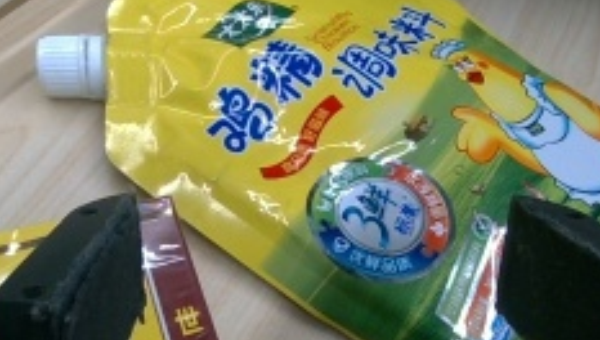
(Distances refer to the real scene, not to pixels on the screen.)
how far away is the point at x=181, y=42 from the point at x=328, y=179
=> Best guess: 72 millimetres.
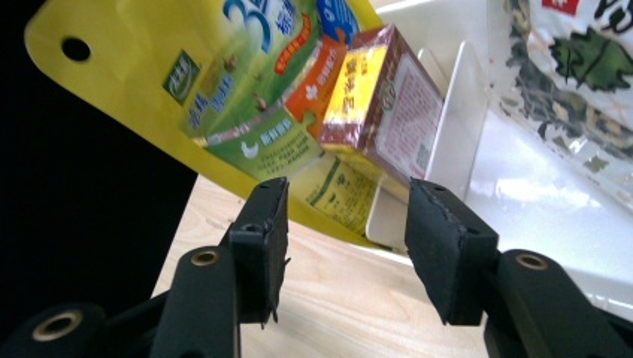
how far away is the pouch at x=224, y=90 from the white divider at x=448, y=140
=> Best guess: 124 millimetres.
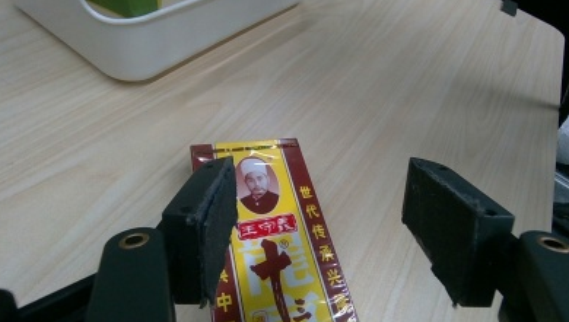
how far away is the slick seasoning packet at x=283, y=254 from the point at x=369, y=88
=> Best guess: 175 millimetres.
